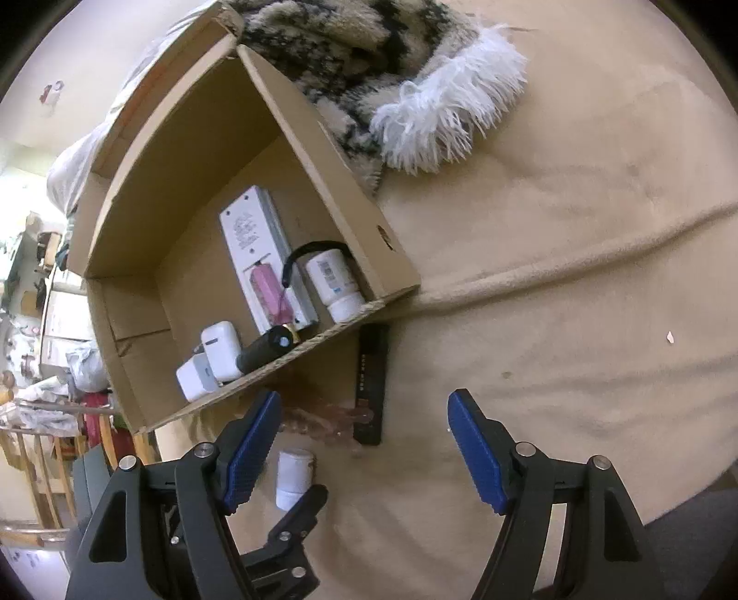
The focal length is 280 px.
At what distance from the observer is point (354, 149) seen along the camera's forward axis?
7.08 inches

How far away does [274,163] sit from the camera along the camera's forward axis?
20.4cm

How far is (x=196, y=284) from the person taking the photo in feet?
0.828

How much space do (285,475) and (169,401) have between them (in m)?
0.167

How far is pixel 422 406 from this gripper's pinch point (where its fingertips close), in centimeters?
4.8

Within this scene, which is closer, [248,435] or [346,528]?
[248,435]

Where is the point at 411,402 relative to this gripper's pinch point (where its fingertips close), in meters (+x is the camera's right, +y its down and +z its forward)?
(0.026, 0.013, 0.036)

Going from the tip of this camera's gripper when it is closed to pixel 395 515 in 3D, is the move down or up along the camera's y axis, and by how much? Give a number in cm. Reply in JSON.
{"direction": "down", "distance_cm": 9.3}

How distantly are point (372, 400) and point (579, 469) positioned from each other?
0.422ft

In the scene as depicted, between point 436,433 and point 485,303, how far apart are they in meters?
0.081

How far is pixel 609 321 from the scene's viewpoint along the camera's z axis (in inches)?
4.51

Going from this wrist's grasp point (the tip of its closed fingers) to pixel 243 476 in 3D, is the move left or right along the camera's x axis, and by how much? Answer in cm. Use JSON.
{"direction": "left", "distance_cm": 3.8}

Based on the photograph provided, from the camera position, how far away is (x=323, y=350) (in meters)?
0.201

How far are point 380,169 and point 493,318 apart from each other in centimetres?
13.4

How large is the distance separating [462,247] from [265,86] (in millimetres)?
143

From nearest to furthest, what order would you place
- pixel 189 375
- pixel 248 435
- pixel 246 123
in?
pixel 248 435, pixel 246 123, pixel 189 375

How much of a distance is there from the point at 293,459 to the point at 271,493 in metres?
0.068

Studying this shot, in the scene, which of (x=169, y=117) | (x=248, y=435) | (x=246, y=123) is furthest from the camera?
(x=246, y=123)

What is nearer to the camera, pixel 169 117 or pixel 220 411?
pixel 169 117

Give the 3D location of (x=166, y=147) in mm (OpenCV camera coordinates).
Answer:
(-145, -124, 138)

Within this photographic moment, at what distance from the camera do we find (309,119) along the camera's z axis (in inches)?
5.13

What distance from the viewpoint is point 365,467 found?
0.565ft

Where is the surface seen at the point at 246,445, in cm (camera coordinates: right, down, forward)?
(-3.8, 3.9, 7.7)

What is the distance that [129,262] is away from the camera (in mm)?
227

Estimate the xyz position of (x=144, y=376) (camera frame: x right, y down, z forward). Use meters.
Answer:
(-0.233, 0.059, 0.225)

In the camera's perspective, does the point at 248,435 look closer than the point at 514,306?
Yes

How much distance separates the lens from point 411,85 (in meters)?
0.134
